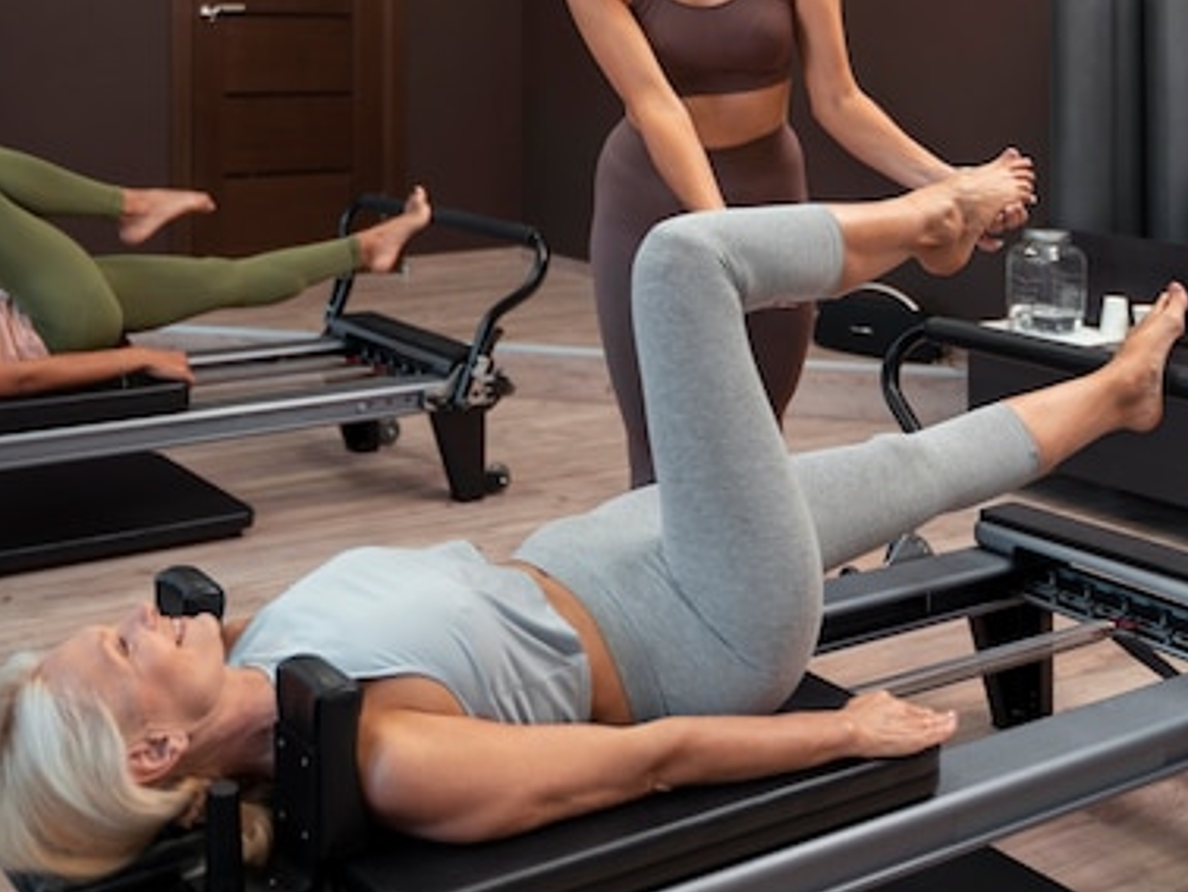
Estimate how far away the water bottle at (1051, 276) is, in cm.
398.2
